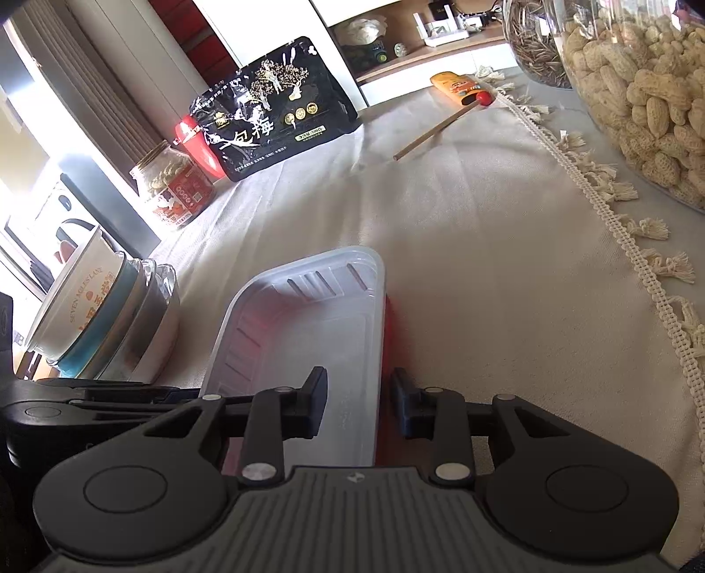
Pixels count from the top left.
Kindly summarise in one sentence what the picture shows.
A black gripper is positioned around a pale plastic tray on a cloth-covered table that also holds bowls, food packages and containers.
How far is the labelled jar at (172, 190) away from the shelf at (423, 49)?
1513 millimetres
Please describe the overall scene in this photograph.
The photograph shows a table covered with a beige cloth that has a tasselled trim, viewed from just above a black gripper. A pale plastic tray stands between the gripper's jaws, with a stack of bowls to the left and a clear container at the right. Farther back are a jar, a black printed package, a thin stick and a small orange packet, with shelving beyond the table.
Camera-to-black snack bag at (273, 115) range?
424 millimetres
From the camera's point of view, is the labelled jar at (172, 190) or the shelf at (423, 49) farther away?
the shelf
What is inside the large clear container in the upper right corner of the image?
The container holds peanuts in their shells.
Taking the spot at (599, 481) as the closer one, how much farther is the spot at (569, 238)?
128 millimetres
